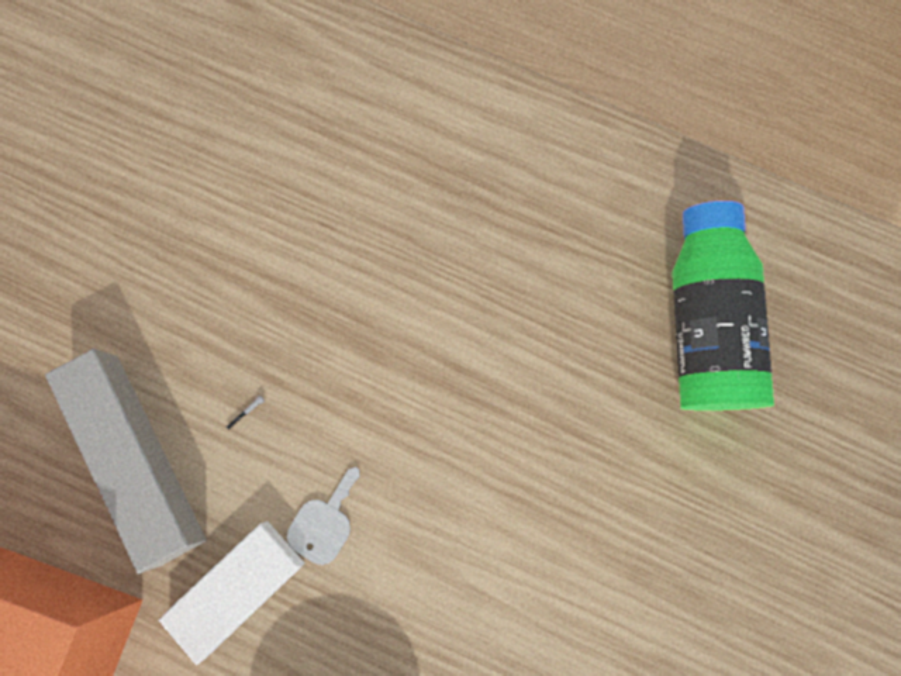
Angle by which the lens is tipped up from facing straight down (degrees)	10
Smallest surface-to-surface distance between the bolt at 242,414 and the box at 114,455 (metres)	0.034
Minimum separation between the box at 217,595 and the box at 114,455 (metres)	0.014
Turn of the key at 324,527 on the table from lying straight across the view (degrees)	59
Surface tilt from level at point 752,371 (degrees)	16
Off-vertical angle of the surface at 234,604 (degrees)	90
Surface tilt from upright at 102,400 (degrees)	90
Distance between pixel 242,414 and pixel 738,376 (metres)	0.247
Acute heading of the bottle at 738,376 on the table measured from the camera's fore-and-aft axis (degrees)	2
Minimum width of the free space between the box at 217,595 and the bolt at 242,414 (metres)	0.051
